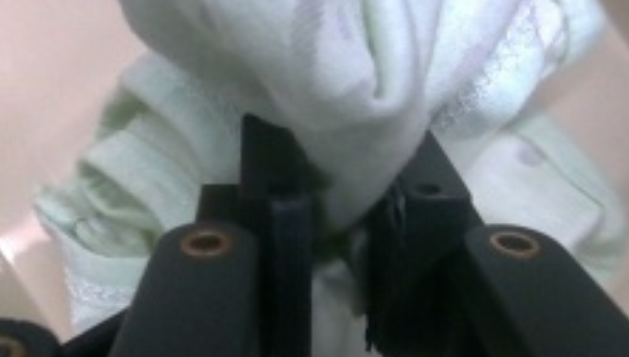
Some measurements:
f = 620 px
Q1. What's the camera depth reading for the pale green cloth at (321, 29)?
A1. 8.0 cm.

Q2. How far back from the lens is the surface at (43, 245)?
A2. 16.6 cm.

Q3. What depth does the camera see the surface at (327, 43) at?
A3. 8.0 cm.

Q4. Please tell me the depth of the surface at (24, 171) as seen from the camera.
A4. 16.7 cm.

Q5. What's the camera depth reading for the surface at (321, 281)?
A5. 10.1 cm.

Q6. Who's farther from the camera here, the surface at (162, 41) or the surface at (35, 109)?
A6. The surface at (35, 109).

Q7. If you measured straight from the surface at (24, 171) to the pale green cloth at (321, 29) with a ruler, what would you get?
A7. 12.1 cm.

